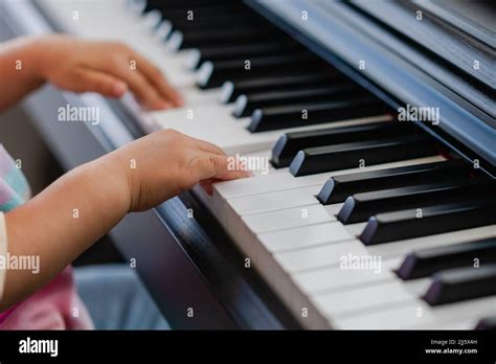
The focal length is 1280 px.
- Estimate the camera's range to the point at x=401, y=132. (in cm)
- roughly 81.7 centimetres
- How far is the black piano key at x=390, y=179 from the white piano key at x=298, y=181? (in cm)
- roughly 5.5 centimetres
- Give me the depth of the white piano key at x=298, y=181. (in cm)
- roughly 76.8 centimetres
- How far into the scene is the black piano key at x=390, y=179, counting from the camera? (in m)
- roughly 0.755 metres
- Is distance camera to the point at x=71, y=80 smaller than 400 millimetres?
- no
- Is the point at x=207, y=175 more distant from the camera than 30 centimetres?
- yes
